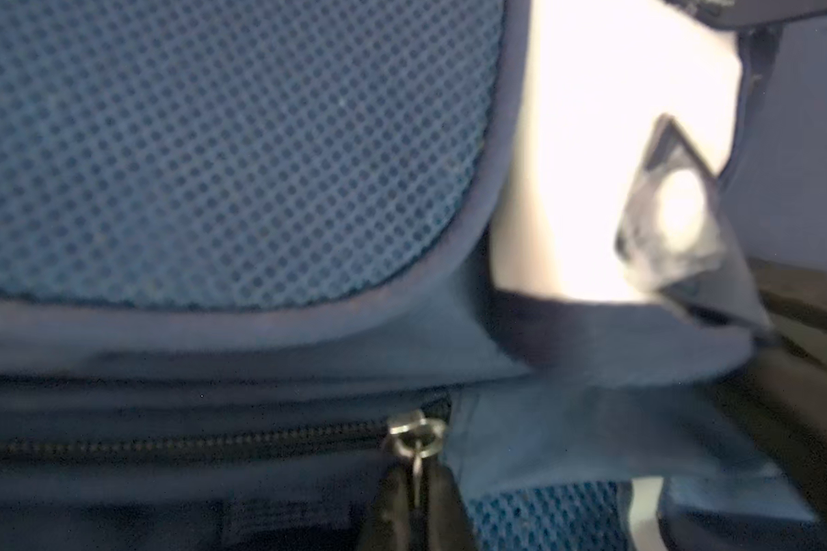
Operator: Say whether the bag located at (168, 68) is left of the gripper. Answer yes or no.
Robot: yes
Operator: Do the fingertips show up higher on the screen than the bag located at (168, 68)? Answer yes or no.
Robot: no
